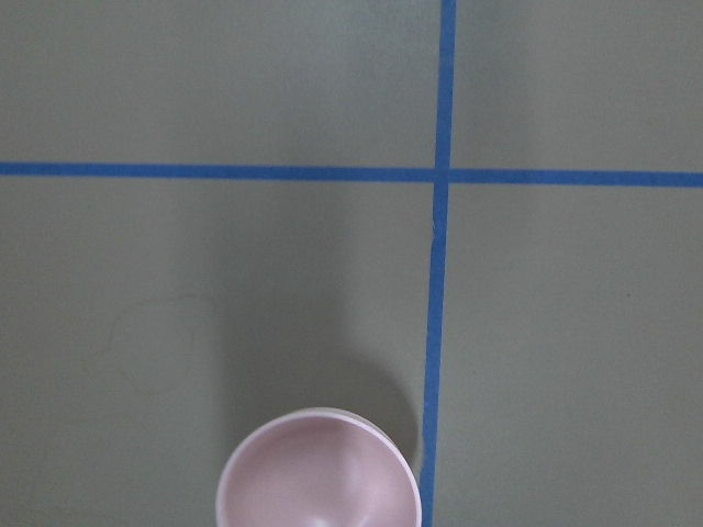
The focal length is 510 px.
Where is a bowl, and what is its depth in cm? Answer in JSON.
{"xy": [319, 467], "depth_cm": 35.3}
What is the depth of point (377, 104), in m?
0.347
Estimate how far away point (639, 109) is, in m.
0.334
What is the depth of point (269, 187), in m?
0.354
